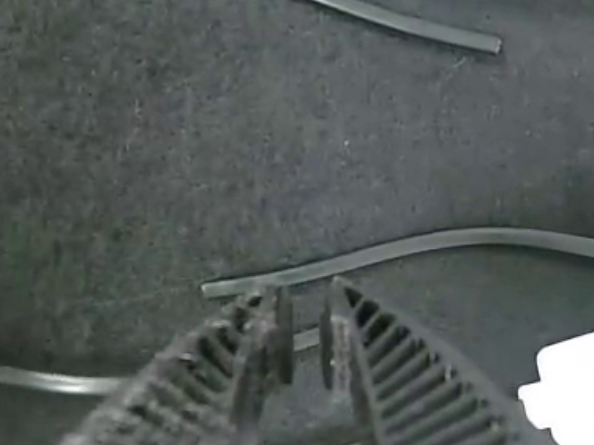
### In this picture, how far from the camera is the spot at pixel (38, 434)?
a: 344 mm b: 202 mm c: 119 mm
b: 202 mm

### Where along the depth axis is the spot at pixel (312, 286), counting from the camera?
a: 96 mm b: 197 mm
b: 197 mm

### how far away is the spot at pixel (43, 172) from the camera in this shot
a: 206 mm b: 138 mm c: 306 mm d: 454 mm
a: 206 mm

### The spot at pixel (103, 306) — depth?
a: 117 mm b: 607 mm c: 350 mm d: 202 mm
d: 202 mm

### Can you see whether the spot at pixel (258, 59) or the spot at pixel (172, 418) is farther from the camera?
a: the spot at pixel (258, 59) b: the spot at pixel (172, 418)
a: the spot at pixel (258, 59)

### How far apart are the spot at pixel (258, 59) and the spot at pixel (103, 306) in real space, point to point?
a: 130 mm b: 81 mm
b: 81 mm

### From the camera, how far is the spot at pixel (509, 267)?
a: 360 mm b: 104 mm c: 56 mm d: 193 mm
d: 193 mm

